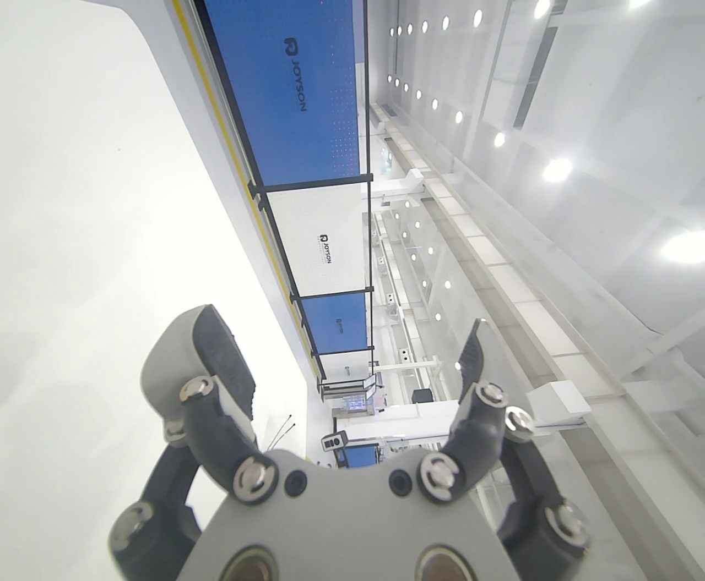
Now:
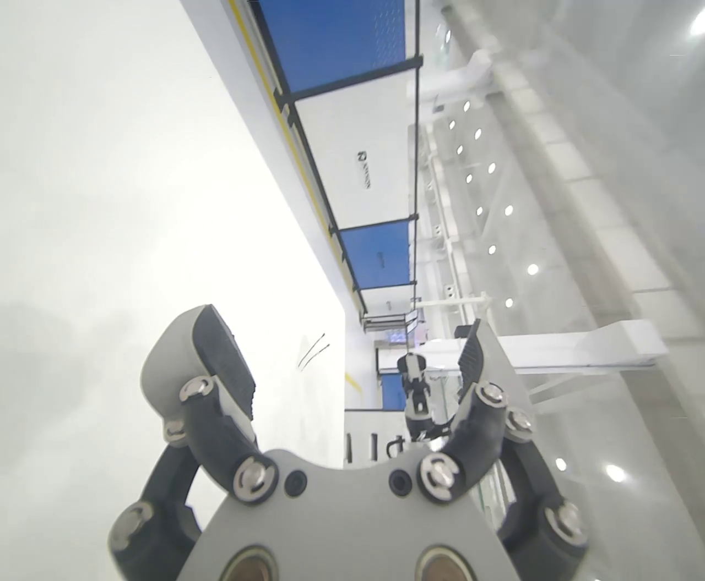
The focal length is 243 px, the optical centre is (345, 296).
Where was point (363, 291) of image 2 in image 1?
[322, 357]
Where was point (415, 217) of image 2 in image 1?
[370, 289]
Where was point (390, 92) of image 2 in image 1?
[346, 192]
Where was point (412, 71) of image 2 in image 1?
[364, 183]
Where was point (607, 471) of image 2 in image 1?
hidden
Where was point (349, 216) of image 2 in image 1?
[310, 286]
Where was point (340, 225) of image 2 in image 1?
[301, 293]
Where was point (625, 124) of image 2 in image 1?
[520, 228]
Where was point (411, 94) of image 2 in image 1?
[364, 191]
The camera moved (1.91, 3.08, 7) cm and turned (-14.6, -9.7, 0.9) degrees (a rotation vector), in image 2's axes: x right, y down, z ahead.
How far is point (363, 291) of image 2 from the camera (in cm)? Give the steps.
Same point in image 1: (322, 357)
Lens distortion: small
With the camera's turn undone = (322, 357) rotated by (14.6, 9.7, -0.9) degrees = (364, 294)
Disparity in y = 294 - 291 = 3 px, too small to triangulate
Depth by eye ≈ 302.5 cm
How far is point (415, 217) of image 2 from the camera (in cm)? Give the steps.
Same point in image 1: (370, 289)
Lens distortion: small
With the camera's turn undone = (370, 289) rotated by (14.6, 9.7, -0.9) degrees = (414, 223)
Disparity in y = 223 - 217 = 6 px, too small to triangulate
Depth by eye ≈ 220.3 cm
